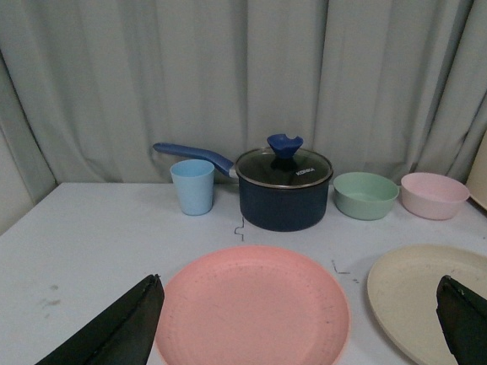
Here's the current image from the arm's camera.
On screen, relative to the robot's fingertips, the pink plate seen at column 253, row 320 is lower.
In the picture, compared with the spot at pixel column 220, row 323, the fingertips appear higher.
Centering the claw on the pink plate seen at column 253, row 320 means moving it 1.9 centimetres left and 25.4 centimetres down.
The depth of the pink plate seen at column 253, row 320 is 40.8 centimetres.
